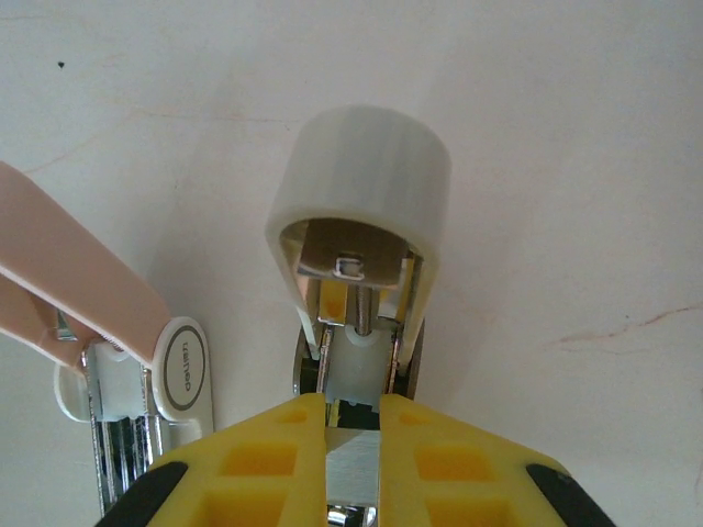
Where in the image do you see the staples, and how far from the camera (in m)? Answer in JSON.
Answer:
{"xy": [354, 463], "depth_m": 0.094}

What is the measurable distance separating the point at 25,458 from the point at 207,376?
0.217 ft

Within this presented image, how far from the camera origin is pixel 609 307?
110 mm

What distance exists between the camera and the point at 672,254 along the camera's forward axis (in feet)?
0.353

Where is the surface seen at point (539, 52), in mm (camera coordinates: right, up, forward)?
(49, 54, 110)

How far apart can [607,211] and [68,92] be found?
153 mm

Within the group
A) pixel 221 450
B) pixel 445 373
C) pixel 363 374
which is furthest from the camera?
pixel 445 373

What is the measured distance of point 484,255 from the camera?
0.371 feet

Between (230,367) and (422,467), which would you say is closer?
(422,467)

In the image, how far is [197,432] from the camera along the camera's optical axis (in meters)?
0.114

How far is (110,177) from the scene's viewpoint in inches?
4.88

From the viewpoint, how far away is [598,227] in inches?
4.31

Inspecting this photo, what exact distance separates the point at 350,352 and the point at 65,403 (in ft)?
0.223

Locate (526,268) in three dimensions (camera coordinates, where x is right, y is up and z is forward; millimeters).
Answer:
(46, -1, 112)

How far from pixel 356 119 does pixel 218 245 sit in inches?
3.17

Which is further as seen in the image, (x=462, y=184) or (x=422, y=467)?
(x=462, y=184)

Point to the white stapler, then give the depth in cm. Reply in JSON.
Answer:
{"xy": [363, 176], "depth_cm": 4.9}

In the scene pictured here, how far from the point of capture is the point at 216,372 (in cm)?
12.2

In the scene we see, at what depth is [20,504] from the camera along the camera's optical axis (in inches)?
5.12
